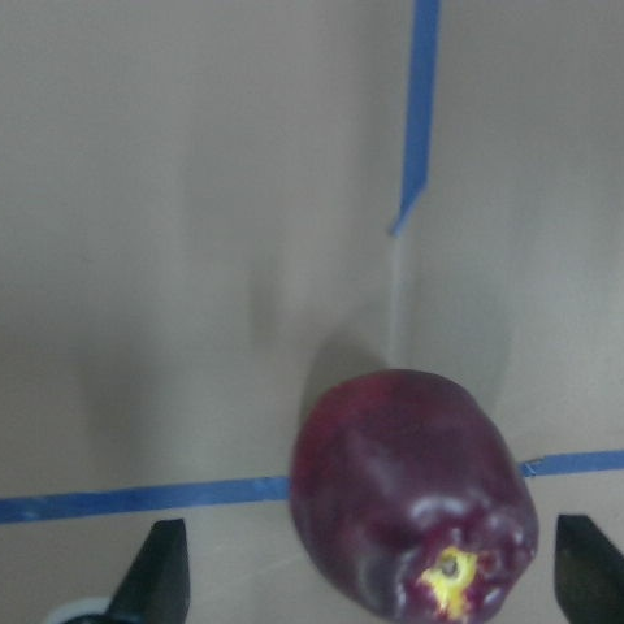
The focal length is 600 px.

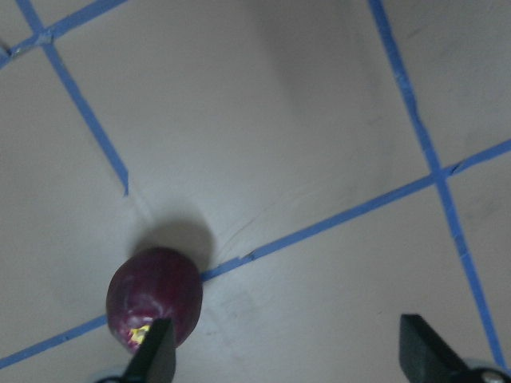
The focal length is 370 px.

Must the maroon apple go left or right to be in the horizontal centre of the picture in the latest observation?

right

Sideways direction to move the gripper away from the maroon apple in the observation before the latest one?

left

